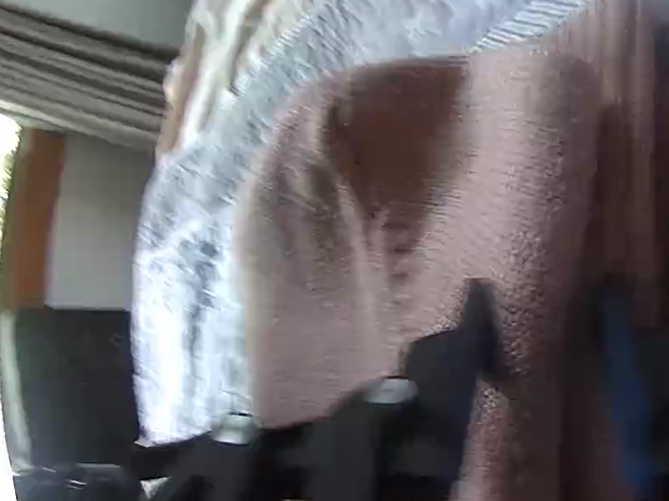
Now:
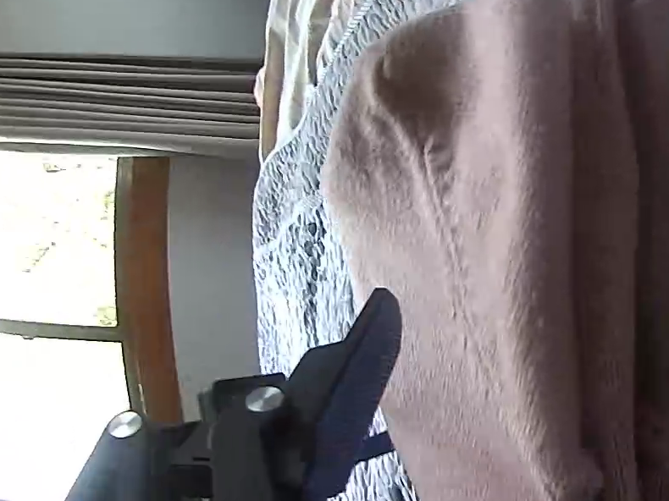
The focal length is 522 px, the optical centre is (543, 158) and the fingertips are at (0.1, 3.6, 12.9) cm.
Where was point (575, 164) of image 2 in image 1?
[581, 270]
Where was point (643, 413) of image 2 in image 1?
out of view
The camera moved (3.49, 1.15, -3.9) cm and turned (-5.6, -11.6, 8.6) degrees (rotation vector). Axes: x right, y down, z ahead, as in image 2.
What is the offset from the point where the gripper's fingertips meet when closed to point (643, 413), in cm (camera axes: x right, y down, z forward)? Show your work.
In image 1: out of view, so can't triangulate
Depth by eye ≈ 14.6 cm
Right of the camera ≈ 3.1 cm
Down from the camera ≈ 7.9 cm
Offset = (right, down, depth) - fingertips = (3.1, 7.9, 14.6) - (0.1, 3.6, 12.9) = (3.0, 4.3, 1.7) cm
Between the fingers? no
